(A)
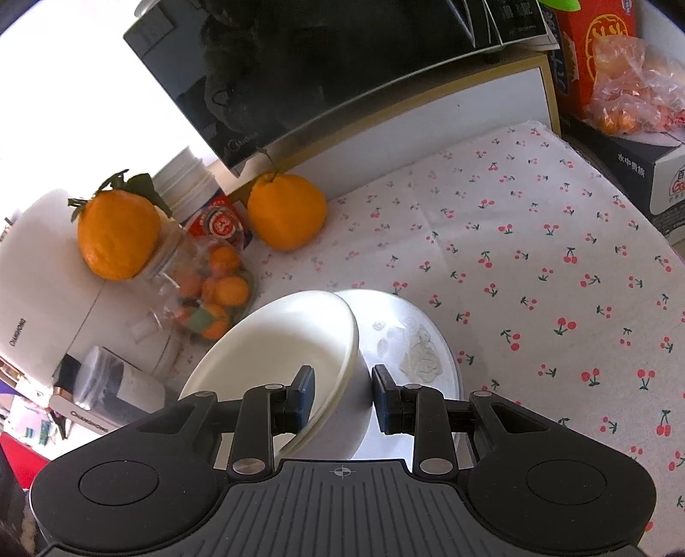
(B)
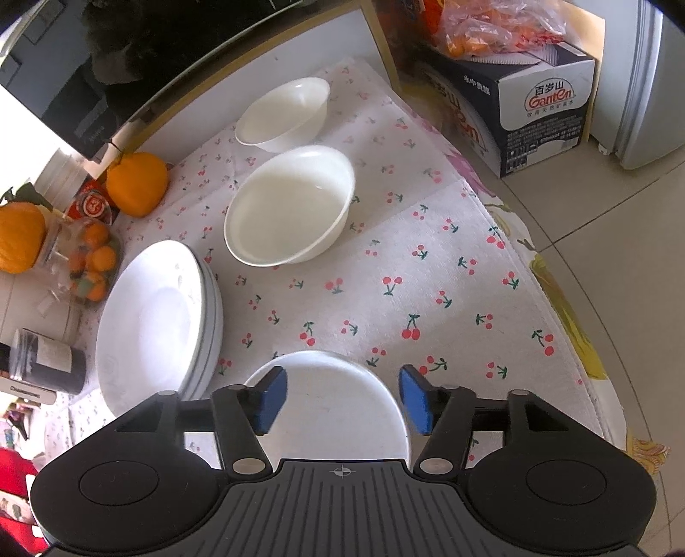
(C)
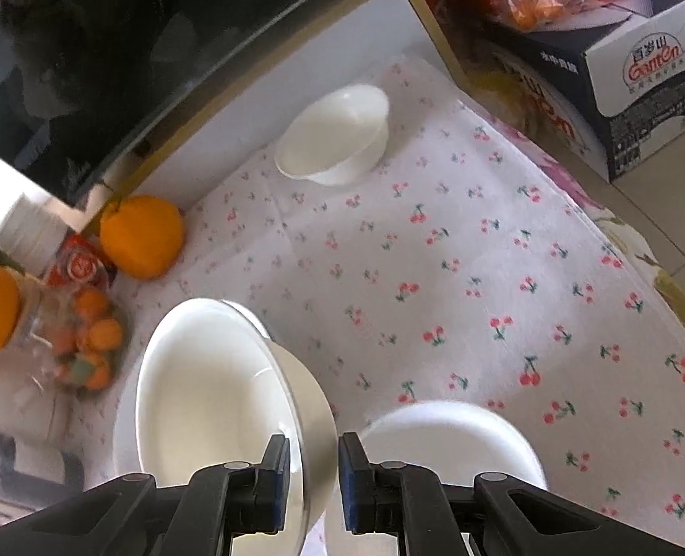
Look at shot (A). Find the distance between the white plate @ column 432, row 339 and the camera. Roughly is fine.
185 mm
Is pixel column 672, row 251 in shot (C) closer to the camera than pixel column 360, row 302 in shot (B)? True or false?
false
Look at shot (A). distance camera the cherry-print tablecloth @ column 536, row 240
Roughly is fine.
240 mm
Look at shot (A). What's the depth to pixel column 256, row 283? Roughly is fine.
385 mm
